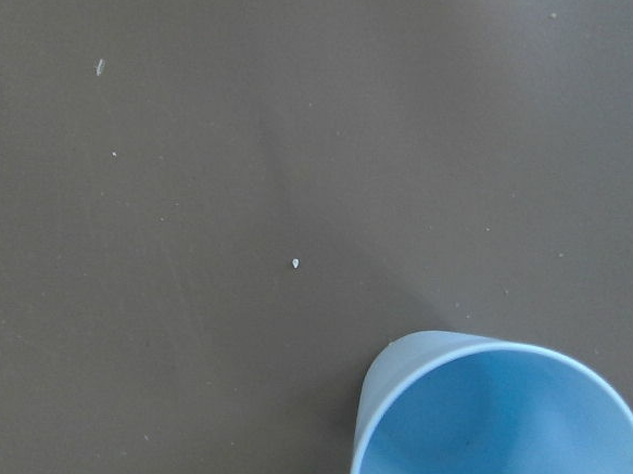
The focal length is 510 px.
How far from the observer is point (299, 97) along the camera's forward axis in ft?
0.69

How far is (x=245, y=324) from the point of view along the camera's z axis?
0.690 feet

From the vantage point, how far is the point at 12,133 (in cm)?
21.1

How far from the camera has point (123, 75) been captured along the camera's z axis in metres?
0.21

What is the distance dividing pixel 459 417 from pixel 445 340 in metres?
0.04

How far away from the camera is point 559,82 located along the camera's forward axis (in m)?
0.21

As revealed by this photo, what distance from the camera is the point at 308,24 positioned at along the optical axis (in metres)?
0.21

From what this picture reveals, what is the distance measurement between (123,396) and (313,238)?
103 mm

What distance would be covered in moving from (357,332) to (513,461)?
7.7cm

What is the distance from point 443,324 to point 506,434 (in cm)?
4.9

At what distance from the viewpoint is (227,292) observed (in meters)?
0.21

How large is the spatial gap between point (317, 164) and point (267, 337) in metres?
0.07

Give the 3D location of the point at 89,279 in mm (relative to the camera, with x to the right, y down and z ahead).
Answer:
(-94, 18, 211)

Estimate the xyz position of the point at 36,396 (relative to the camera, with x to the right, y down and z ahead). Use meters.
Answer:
(-0.116, 0.066, 0.210)

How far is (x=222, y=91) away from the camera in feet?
0.69

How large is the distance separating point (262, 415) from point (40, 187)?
133 mm

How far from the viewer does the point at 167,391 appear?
21.0 cm

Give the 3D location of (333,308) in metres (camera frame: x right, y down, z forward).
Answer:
(0.007, 0.030, 0.210)
